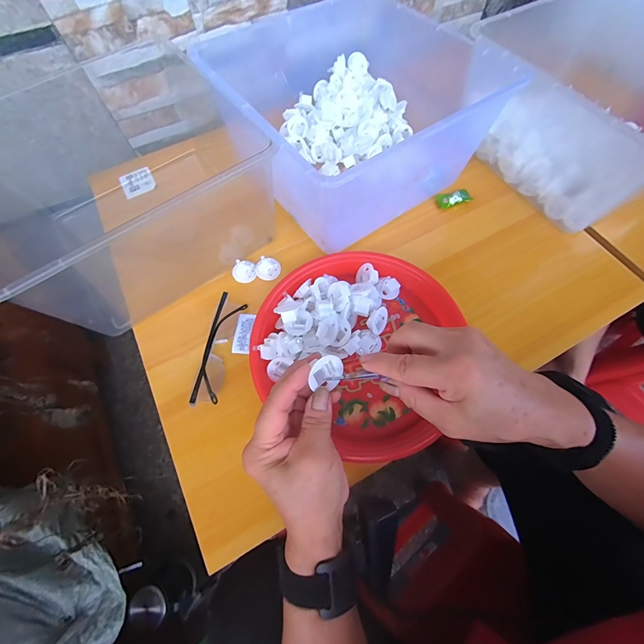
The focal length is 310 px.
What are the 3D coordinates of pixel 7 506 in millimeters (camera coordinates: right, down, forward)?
(-388, 228, 380)

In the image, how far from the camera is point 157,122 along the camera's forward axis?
1.770 ft

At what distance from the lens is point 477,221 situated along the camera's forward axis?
521 millimetres

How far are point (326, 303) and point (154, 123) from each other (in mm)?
481

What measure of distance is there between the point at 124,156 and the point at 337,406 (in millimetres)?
592

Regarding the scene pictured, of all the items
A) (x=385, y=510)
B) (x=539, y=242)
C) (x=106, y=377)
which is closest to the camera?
(x=385, y=510)

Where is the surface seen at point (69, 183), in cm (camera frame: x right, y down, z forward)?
(-45.6, -25.0, 55.6)

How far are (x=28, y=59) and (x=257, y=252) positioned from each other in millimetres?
400

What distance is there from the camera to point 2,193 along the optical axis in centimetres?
51.4

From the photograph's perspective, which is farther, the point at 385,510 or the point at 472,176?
the point at 472,176

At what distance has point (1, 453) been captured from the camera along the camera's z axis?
1.572ft

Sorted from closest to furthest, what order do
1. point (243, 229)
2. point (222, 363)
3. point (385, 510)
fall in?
1. point (385, 510)
2. point (222, 363)
3. point (243, 229)

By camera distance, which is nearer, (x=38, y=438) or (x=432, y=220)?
(x=432, y=220)

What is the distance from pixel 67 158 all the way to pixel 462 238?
2.282 ft

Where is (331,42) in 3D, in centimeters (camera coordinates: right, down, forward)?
(1.8, -50.1, 55.3)

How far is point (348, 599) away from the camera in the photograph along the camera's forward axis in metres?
0.220

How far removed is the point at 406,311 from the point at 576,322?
0.322m

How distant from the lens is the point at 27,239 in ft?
1.847

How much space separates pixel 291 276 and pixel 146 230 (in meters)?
0.198

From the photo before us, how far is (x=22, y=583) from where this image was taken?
1.284ft

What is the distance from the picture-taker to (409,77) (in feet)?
1.830

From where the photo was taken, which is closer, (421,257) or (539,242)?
(539,242)

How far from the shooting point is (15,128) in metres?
0.464
